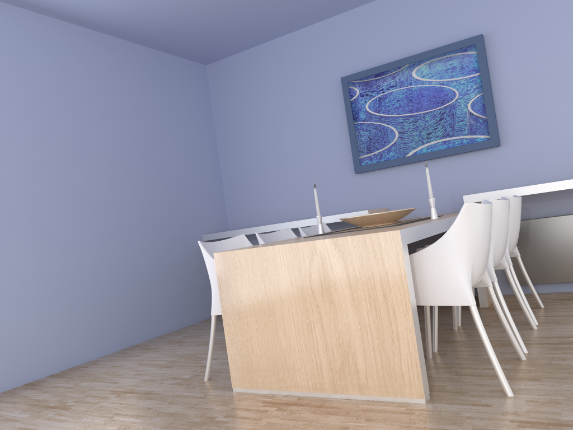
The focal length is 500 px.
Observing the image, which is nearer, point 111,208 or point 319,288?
point 319,288

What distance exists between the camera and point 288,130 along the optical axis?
5.00 meters

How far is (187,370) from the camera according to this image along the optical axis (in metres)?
3.10

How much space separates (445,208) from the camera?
4241 mm

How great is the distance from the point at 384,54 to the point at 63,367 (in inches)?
144

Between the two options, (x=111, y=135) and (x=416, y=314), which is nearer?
(x=416, y=314)

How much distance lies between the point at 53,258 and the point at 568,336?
11.1 feet

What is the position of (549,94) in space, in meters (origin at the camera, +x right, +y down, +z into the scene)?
(2.01, -0.92, 3.79)

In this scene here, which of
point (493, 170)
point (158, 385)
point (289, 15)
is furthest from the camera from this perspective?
point (289, 15)

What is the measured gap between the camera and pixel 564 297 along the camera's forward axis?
3632mm

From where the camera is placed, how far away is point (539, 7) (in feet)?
12.4

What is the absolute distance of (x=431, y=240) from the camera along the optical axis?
4.31 m

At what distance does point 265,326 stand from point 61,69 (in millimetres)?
2815

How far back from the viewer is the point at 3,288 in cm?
332

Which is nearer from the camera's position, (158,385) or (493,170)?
(158,385)

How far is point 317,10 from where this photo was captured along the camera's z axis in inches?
177

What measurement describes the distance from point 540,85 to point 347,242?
2607 mm

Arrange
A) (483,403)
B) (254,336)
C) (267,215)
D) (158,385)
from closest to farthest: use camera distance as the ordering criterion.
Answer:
(483,403)
(254,336)
(158,385)
(267,215)

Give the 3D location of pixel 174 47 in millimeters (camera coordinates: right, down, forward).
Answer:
(-1097, -1642, 4877)

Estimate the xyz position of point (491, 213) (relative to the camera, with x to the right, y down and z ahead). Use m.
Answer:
(0.91, -0.01, 2.21)

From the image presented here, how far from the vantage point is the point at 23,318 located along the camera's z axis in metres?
3.40

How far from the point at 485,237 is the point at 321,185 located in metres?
2.75

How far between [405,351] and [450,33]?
3.07 metres
